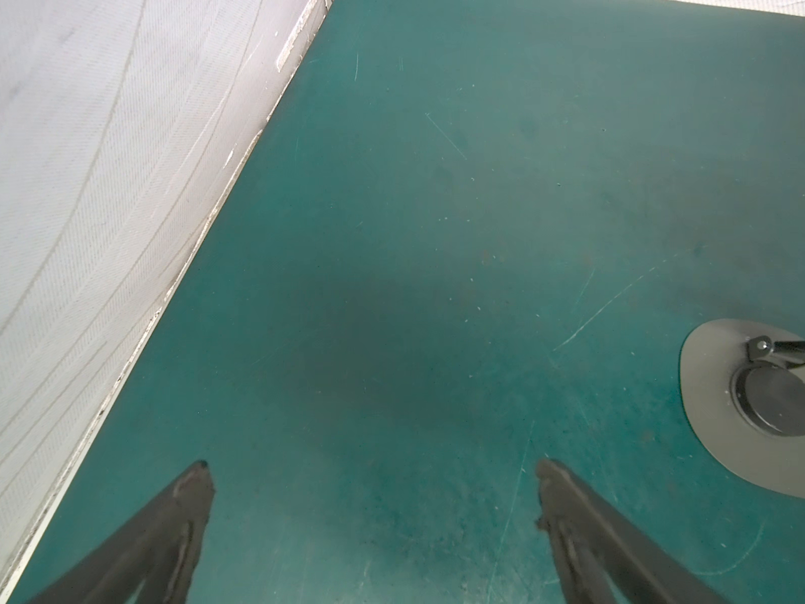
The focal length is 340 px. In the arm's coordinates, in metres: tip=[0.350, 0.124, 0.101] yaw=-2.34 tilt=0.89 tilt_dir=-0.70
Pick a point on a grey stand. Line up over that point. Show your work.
Grey stand: pixel (770, 418)
Spot straight below the gripper: (387, 474)
Error right in the picture ≈ 0.196 m
Error up in the picture ≈ 0.022 m
Picture right, in the arm's axes = (cos(yaw), sin(yaw)) = (cos(-2.34), sin(-2.34)) = (-0.696, -0.718)
Picture up, in the arm's axes = (-sin(yaw), cos(yaw)) = (0.718, -0.696)
Move = error right × picture right + error up × picture up = 0.196 × (-0.696, -0.718) + 0.022 × (0.718, -0.696) = (-0.121, -0.156) m
Goal = tip + move = (0.350, 0.124) + (-0.121, -0.156) = (0.229, -0.032) m
Distance to move = √((-0.121)² + (-0.156)²) = 0.197 m
Lined up already (within 0.02 m)? 0.197 ≥ 0.02, so no
